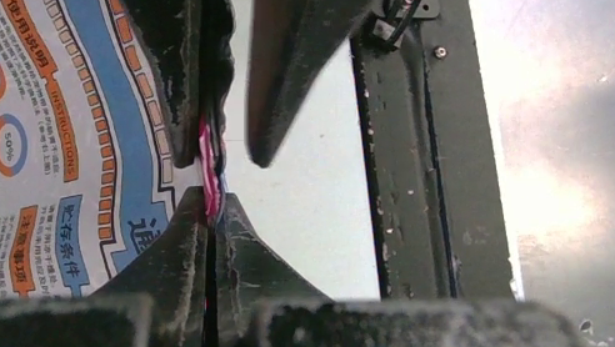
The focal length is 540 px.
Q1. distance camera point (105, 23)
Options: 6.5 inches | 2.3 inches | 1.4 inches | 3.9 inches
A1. 6.5 inches

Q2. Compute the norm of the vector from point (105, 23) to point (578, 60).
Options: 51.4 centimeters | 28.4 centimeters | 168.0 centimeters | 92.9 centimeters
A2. 51.4 centimeters

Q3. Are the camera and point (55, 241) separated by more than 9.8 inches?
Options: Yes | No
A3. No

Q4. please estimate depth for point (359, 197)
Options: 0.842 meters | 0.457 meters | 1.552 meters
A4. 0.457 meters

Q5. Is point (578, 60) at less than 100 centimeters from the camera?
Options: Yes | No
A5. Yes

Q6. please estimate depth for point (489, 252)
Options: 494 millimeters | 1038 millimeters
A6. 494 millimeters

